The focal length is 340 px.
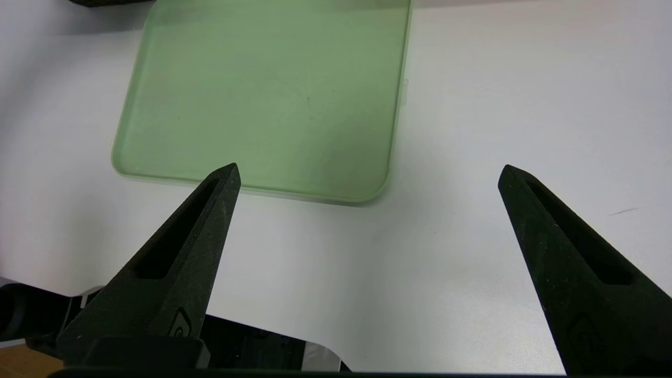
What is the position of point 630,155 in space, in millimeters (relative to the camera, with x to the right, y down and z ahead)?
(250, -30, 288)

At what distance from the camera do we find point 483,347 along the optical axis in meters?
0.29

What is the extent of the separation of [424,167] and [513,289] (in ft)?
0.45

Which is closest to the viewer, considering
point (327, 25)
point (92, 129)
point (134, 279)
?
point (134, 279)

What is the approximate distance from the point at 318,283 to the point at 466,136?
0.685 ft

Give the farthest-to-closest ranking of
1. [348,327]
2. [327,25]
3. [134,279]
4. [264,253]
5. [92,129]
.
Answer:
[92,129] → [327,25] → [264,253] → [348,327] → [134,279]

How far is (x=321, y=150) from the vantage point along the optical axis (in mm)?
377

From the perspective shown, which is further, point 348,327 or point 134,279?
point 348,327

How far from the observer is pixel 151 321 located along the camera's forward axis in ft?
0.21

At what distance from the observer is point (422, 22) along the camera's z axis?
371 mm

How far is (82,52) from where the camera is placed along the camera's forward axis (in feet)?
1.77

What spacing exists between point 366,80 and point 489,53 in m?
0.13

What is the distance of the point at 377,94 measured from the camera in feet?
1.21

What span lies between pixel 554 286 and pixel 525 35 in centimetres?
33.3

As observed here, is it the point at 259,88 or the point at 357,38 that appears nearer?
the point at 357,38

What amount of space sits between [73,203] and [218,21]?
0.33 metres

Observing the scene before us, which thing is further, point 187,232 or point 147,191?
point 147,191

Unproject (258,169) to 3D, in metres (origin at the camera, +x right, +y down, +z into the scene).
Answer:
(-0.093, -0.025, 0.396)

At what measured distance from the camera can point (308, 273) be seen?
355 mm

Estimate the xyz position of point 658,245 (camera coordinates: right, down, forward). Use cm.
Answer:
(25.6, 4.4, 27.0)

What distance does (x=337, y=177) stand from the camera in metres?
0.36

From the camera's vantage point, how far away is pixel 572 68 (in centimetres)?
31.6

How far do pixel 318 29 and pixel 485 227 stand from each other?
0.968ft
